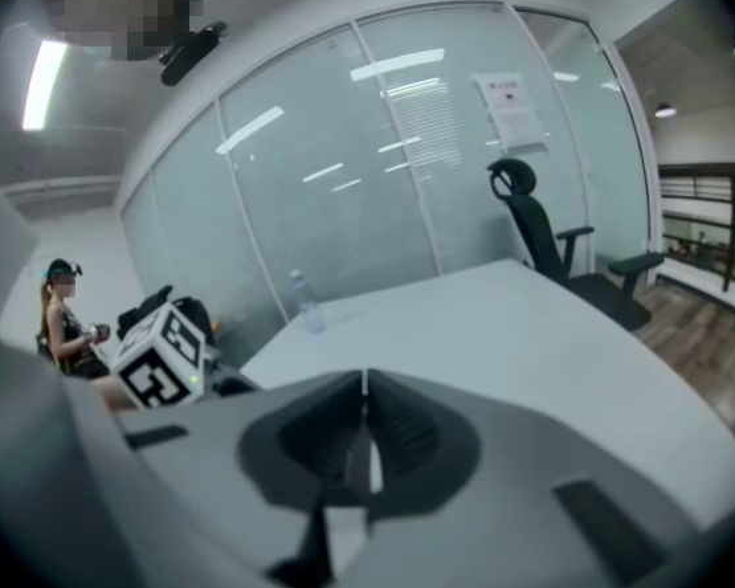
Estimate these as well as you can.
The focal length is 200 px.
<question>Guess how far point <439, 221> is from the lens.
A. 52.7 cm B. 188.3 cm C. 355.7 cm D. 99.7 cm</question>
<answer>D</answer>
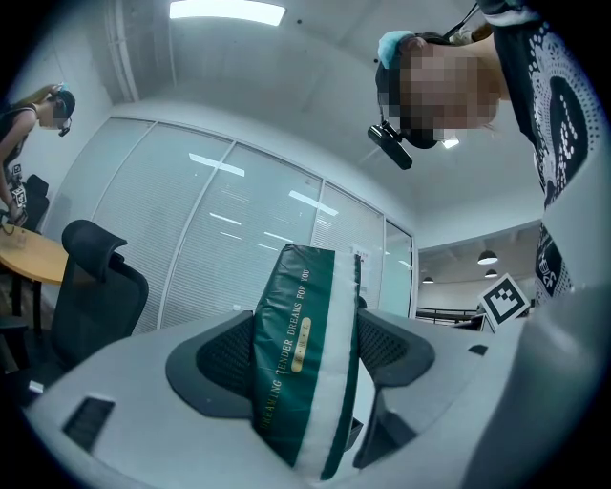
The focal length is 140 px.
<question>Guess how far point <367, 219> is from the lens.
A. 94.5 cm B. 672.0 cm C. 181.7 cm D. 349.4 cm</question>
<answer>C</answer>
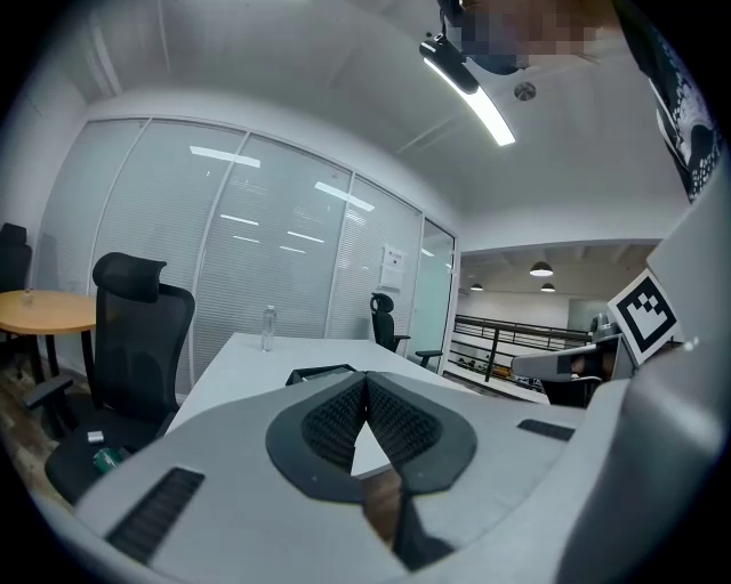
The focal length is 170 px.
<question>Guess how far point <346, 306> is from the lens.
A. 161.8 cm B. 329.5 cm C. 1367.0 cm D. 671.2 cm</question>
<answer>A</answer>
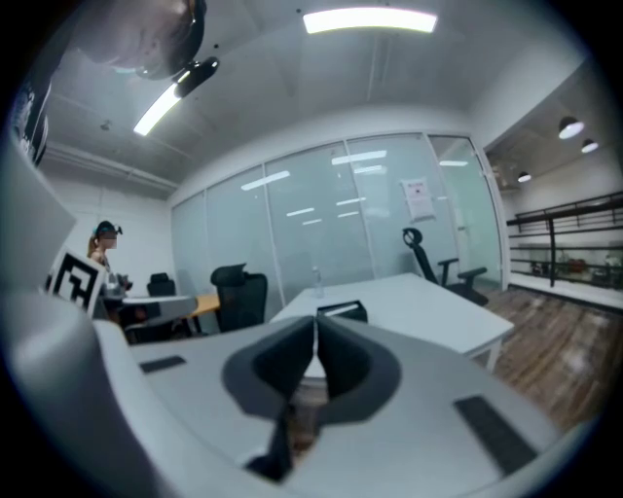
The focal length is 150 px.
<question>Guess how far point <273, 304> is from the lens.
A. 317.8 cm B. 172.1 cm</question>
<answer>B</answer>
